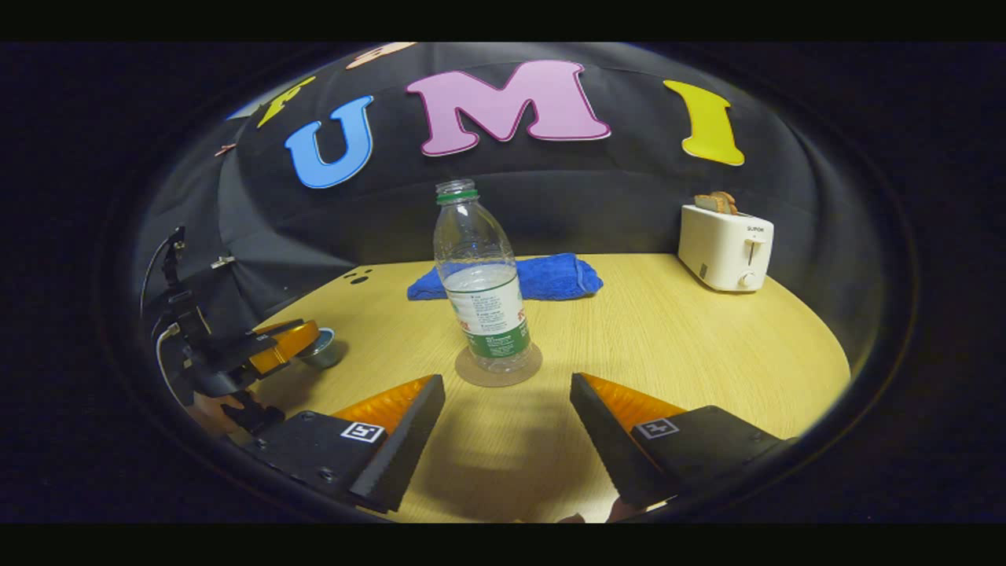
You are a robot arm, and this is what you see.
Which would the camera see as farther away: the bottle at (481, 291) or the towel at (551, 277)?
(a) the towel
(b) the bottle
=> a
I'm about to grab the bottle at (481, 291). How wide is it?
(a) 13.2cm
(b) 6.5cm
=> b
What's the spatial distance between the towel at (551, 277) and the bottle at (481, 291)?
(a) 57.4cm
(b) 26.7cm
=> b
